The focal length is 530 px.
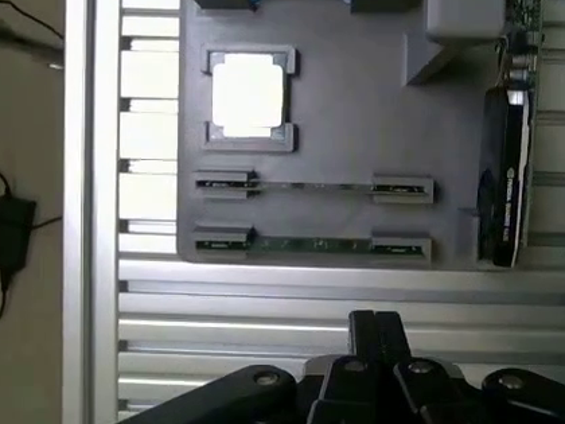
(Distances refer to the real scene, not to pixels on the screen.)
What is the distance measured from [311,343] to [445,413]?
0.889ft

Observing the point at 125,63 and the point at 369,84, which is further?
the point at 125,63

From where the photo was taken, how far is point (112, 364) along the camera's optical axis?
370 millimetres

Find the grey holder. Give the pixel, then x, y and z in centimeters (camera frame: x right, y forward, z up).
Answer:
[335, 119], at (3.3, 32.8, 5.8)

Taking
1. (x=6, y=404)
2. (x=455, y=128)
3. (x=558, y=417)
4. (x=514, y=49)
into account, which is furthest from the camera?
(x=6, y=404)

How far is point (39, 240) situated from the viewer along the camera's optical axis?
1.27 m

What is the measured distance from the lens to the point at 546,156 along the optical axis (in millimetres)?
323

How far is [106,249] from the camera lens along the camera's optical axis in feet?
1.19

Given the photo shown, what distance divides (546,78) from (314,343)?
228 mm

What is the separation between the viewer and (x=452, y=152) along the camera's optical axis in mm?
321

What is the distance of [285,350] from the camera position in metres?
0.36

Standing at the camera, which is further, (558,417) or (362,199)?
(362,199)

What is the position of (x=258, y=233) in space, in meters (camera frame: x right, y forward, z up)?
(-0.014, 0.343, -0.013)

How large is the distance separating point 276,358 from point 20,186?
3.559 feet

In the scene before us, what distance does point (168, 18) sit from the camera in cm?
34.2

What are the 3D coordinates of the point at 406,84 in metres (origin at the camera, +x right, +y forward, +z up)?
(0.077, 0.319, 0.079)

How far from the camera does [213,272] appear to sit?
356 millimetres

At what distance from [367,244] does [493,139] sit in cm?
10.1
